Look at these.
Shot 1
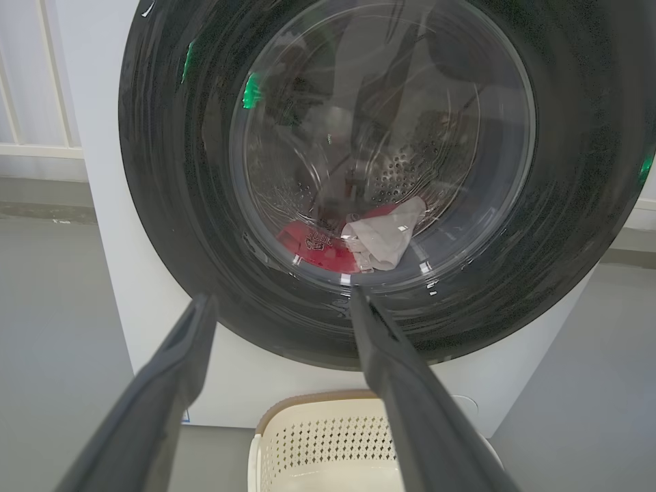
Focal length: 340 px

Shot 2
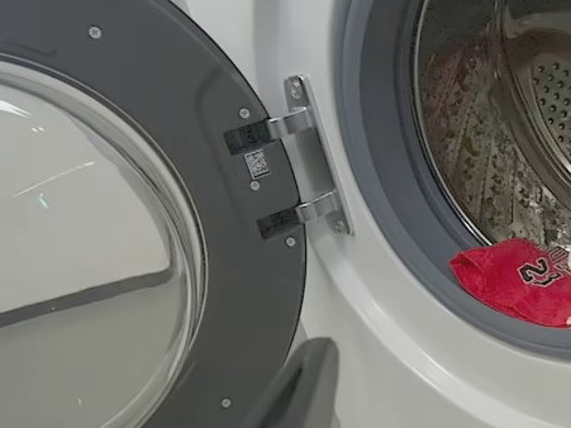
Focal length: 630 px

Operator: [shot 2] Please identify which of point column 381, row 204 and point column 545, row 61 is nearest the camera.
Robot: Point column 381, row 204
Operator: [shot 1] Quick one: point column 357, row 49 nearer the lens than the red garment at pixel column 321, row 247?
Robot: Yes
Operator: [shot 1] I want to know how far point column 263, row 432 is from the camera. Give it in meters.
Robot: 0.400 m
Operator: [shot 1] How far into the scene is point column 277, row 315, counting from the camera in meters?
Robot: 0.371 m
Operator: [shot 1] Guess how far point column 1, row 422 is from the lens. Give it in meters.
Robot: 0.468 m
